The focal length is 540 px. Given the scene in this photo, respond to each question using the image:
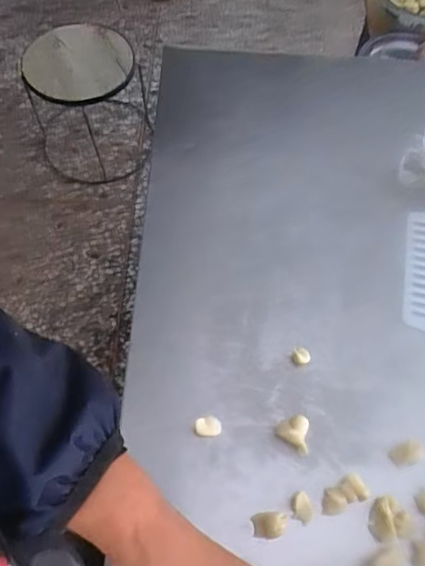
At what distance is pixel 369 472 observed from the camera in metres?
0.50

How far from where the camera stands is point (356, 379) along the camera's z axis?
542 millimetres

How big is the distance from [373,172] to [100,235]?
1.08 metres

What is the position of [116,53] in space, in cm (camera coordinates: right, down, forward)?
(-29.1, -69.9, 169.9)

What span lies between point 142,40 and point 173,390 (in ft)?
6.89

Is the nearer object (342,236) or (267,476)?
(267,476)

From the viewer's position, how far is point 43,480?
250mm

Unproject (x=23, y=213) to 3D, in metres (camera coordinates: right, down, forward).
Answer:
(-0.567, -0.207, 1.667)

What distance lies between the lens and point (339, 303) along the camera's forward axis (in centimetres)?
58.8

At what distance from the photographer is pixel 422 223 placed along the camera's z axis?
25.16 inches

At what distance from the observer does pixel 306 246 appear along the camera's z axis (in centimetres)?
62.5

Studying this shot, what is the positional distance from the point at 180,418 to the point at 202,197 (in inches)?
10.81

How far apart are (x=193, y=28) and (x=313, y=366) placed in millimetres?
2246

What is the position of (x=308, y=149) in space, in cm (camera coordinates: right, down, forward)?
(12.7, -17.5, 70.9)

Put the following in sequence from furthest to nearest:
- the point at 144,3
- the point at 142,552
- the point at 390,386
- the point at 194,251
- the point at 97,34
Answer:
the point at 144,3 > the point at 97,34 > the point at 194,251 > the point at 390,386 > the point at 142,552

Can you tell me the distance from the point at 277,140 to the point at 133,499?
54.3 centimetres

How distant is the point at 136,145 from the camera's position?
6.131 ft

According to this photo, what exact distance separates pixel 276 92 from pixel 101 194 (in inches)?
42.87

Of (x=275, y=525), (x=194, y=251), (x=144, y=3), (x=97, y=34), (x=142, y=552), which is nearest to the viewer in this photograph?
(x=142, y=552)

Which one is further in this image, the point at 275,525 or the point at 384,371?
the point at 384,371

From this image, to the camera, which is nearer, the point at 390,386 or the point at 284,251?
the point at 390,386

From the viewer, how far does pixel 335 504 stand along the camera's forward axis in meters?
0.47

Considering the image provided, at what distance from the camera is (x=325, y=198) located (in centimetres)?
66.4
